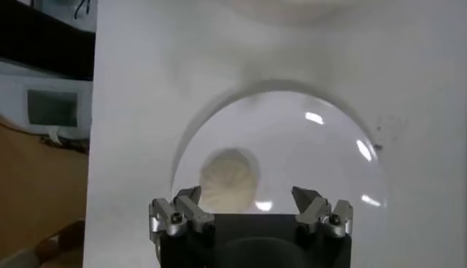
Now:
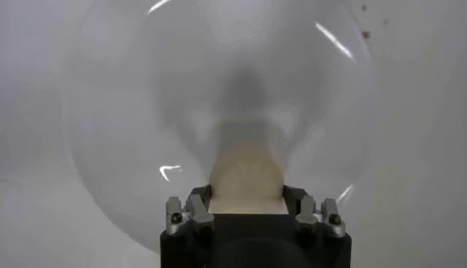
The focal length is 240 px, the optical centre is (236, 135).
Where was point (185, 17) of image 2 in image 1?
[259, 128]
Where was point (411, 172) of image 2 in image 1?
[416, 250]
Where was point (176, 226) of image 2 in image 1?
on the gripper
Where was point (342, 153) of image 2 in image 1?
[362, 231]
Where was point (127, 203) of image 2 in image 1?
hidden
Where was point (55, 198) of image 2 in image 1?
[152, 244]
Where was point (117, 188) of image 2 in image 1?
hidden
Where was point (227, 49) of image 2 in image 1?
[284, 151]
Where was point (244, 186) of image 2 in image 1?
hidden
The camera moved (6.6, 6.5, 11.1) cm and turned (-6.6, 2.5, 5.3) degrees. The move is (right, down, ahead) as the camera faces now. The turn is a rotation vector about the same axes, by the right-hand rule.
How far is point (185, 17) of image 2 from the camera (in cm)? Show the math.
Same point in image 1: (259, 128)
Lens distortion: small
With the camera's turn undone = (259, 128) rotated by (6.6, -2.5, -5.3) degrees = (247, 99)
Parallax in y = 99 − 17 = 82 px
Pixels from centre = 99 − 135 = -36 px
Depth = (focal length × move down − pixels from centre × move ahead) ÷ parallax = (240 × 6.5 − (-36) × 11.1) ÷ 82 = (1560 − (-399.6)) ÷ 82 = 1959.6 ÷ 82 = 23.9 cm
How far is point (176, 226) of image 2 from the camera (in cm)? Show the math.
Same point in image 1: it moves with the camera, so can't triangulate
Depth ≈ 14.4 cm
